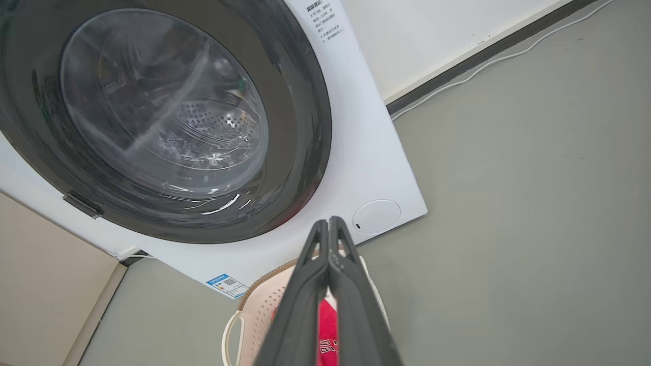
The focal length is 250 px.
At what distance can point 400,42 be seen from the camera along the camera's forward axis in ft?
2.49

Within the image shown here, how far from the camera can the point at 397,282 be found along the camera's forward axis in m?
0.51

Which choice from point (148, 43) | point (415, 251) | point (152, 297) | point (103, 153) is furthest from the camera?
point (152, 297)

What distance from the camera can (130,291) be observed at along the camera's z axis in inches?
43.87

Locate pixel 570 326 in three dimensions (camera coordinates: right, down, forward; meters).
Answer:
(0.350, 0.203, 0.336)

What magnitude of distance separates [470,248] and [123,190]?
2.138 ft

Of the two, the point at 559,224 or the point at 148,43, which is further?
the point at 559,224

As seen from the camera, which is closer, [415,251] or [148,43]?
[148,43]

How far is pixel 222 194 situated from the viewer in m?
0.46

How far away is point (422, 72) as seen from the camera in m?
0.83

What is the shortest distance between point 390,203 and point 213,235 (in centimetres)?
36.5

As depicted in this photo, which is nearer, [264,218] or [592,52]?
[264,218]

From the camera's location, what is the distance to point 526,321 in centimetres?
36.7

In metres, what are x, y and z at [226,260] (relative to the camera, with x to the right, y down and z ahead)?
(-0.236, 0.181, 0.590)

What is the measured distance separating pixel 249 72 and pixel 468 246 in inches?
19.38

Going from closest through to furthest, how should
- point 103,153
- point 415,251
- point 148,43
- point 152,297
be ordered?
1. point 148,43
2. point 103,153
3. point 415,251
4. point 152,297

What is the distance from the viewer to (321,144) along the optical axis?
1.246 ft

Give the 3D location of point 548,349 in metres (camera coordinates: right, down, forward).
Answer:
(0.314, 0.234, 0.334)

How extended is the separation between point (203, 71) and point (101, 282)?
1.29 metres

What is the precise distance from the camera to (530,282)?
39.6 centimetres

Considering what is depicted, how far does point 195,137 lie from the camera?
0.43m

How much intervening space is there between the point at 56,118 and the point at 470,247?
729mm

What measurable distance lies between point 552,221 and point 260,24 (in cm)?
56.5
